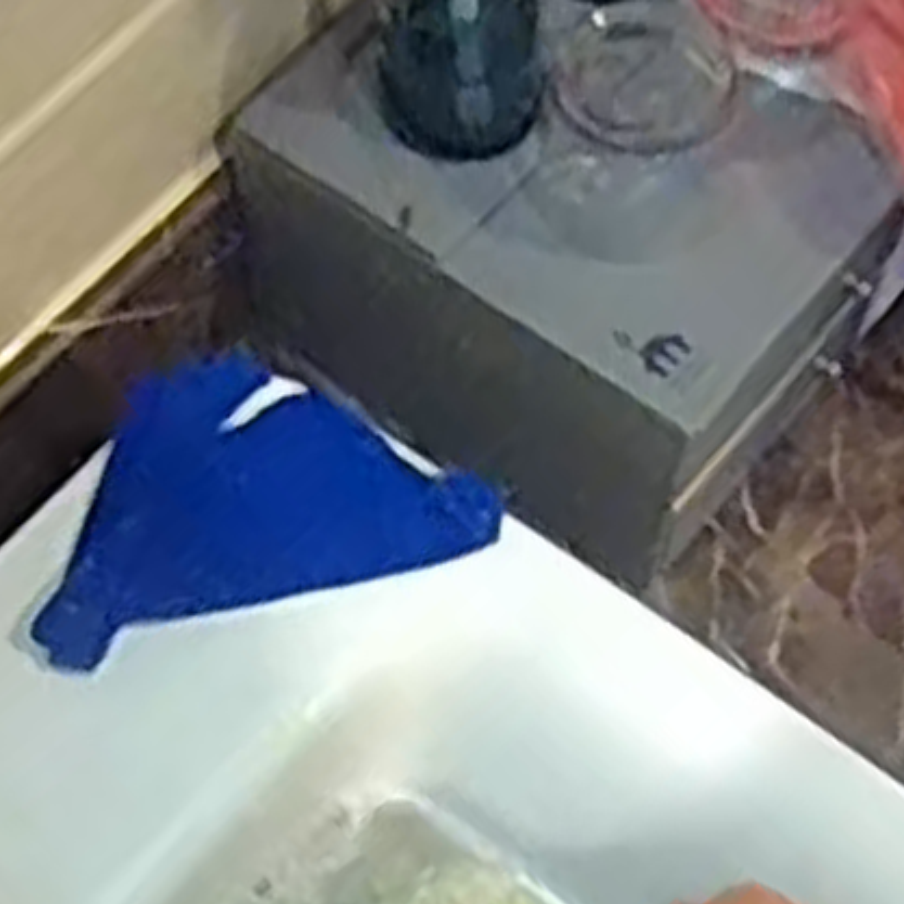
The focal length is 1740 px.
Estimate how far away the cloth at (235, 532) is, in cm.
65.0
